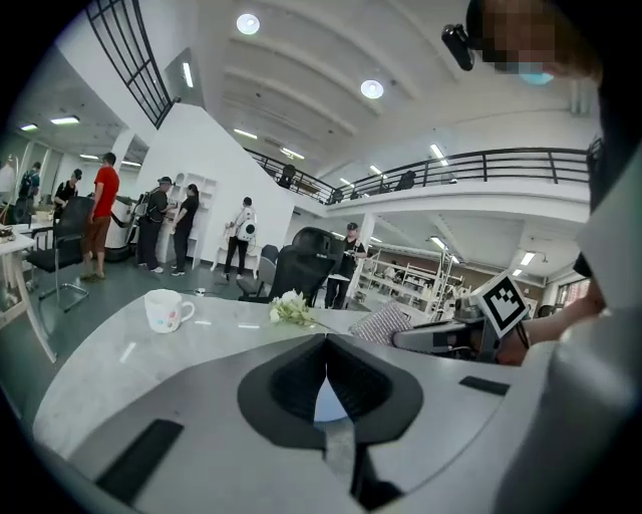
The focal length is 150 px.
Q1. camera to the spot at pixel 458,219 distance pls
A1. 114.2in

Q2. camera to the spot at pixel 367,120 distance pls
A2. 128.5in

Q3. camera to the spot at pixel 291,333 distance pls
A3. 19.5in

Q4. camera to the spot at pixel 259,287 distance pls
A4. 79.1in

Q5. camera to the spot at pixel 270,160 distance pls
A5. 170.4in

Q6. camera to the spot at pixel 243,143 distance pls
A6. 149.9in

